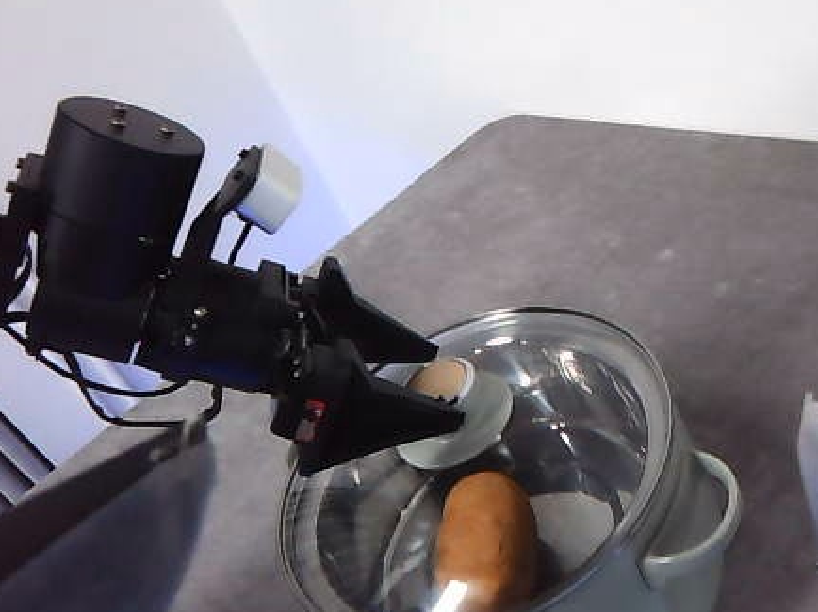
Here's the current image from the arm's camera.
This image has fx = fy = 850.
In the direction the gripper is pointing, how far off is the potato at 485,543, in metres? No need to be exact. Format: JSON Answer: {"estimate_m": 0.28}
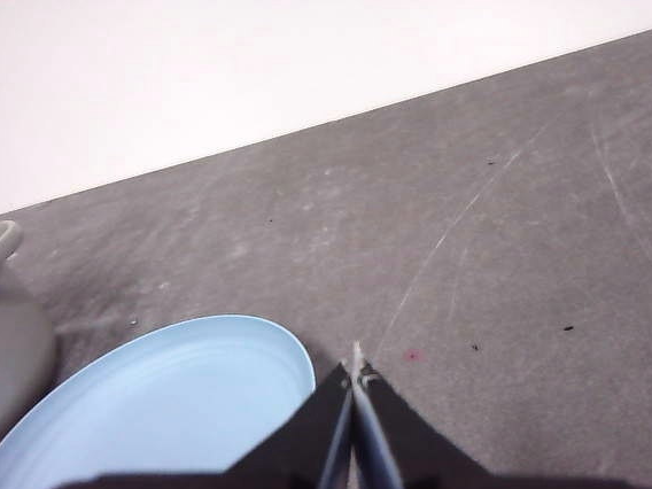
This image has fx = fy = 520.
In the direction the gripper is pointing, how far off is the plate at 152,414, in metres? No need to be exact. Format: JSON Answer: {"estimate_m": 0.16}
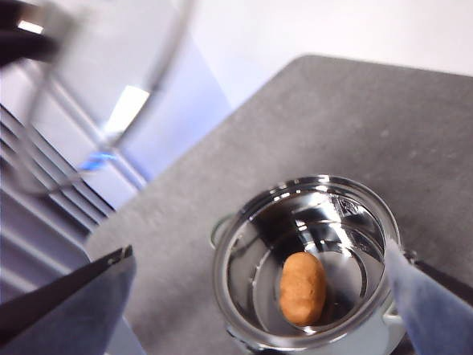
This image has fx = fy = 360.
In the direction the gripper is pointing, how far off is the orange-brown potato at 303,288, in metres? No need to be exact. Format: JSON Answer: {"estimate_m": 0.25}
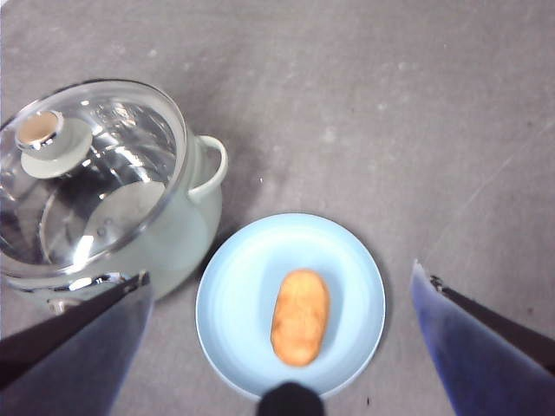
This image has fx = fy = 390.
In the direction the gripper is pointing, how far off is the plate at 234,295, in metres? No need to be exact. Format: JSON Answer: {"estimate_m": 0.26}
